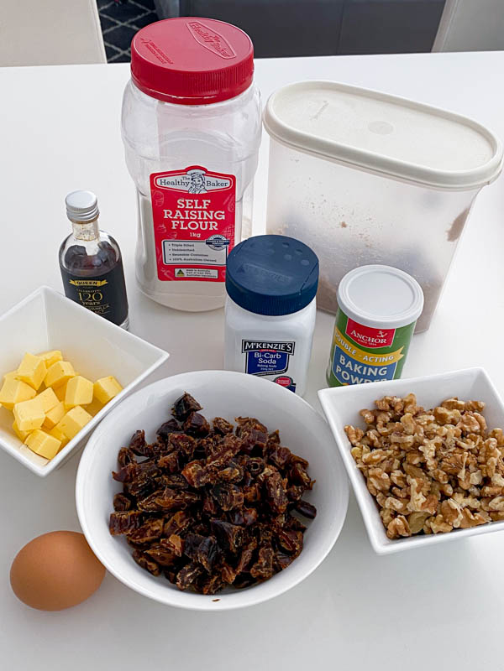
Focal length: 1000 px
Depth of the red screw lid at (191, 60) from the viewer? Answer: 0.679 metres
Depth of the dark glass bottle at (92, 262) from the viewer? Answer: 0.719 metres
Depth of the baking powder container at (373, 325) from the viewer? Answer: 0.681 metres
Depth of the point at (181, 215) from the viewer? Answer: 0.735 metres
Depth of the pile of chopped dates at (212, 501) from the viewer? Answer: 0.629 metres
Depth of the large white bowl at (227, 406) from the viewer? Answer: 0.698 metres
Does the point at (90, 175) appear deeper in the image than the point at (195, 78)? Answer: yes
Camera-to-point at (407, 306) range? Answer: 0.694 metres
